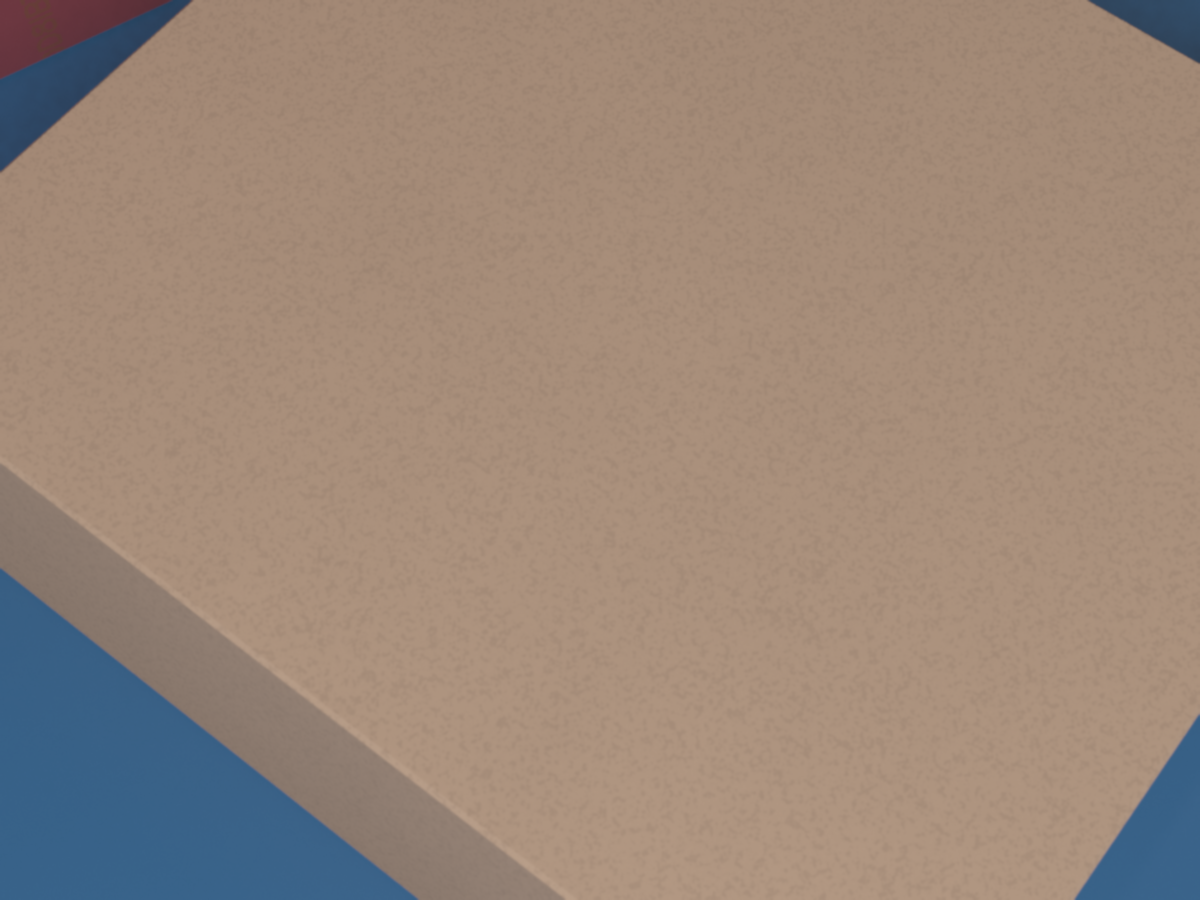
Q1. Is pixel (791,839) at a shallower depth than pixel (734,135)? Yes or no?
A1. yes

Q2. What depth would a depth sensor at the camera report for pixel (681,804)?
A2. 0.284 m

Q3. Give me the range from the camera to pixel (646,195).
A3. 0.332 m

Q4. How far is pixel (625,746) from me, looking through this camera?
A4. 0.288 m

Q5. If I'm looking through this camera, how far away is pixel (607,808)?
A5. 0.284 m

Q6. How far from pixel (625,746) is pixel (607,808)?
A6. 0.009 m

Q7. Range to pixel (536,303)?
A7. 0.322 m

